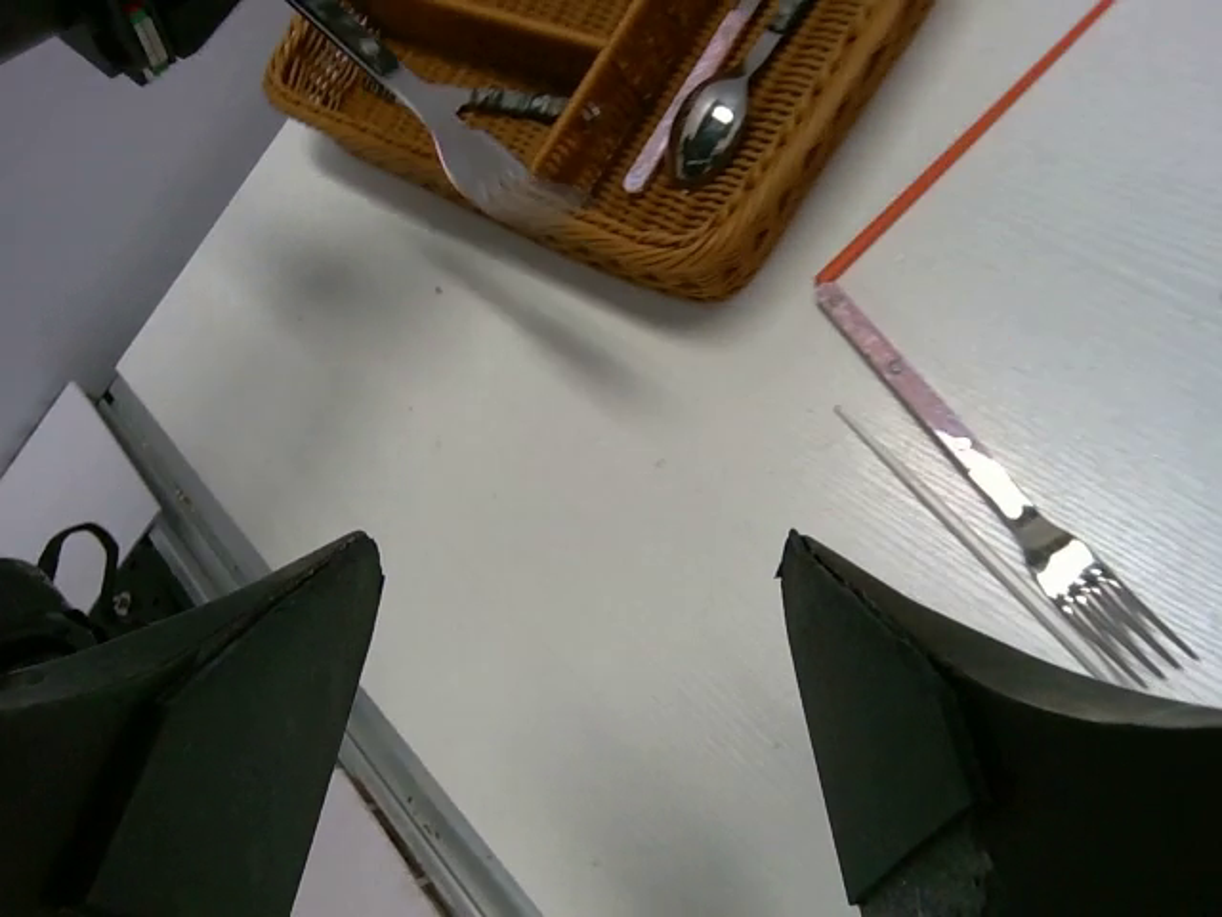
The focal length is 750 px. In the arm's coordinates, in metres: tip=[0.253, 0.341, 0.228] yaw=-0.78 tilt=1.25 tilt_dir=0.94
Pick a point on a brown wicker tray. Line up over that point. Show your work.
Brown wicker tray: at (621, 56)
Where the gripper would land: (796, 650)
Error right in the picture ≈ -0.057 m
Error up in the picture ≈ 0.305 m
Picture right, in the arm's axes = (cos(yaw), sin(yaw)) = (cos(-0.78), sin(-0.78)) = (0.711, -0.703)
Picture up, in the arm's axes = (-sin(yaw), cos(yaw)) = (0.703, 0.711)
Move = error right × picture right + error up × picture up = -0.057 × (0.711, -0.703) + 0.305 × (0.703, 0.711) = (0.174, 0.257) m
Goal = tip + move = (0.253, 0.341) + (0.174, 0.257) = (0.427, 0.598) m
Distance to move = √(0.174² + 0.257²) = 0.310 m
Lined up to begin with (within 0.02 m)? 0.310 ≥ 0.02, so no
